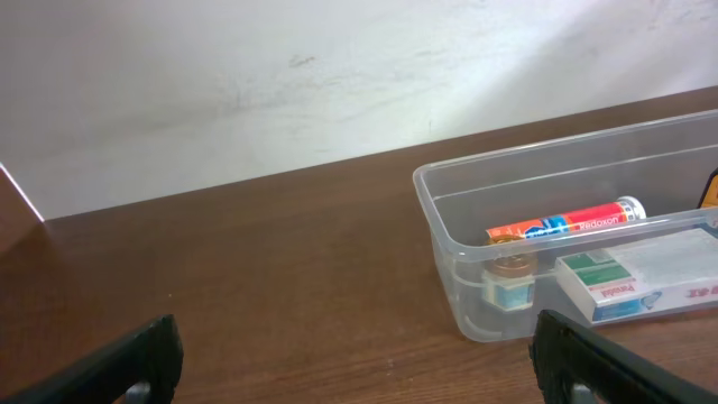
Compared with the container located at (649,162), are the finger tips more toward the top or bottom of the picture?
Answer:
The finger tips are nearer the bottom of the picture than the container located at (649,162).
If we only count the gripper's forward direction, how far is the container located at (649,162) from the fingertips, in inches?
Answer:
Approx. 9.9in.
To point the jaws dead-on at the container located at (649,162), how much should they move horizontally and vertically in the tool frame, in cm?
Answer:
The gripper should go 27.1cm to the right and 4.2cm down.
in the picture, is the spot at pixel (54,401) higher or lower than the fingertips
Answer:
The spot at pixel (54,401) is lower in the picture.
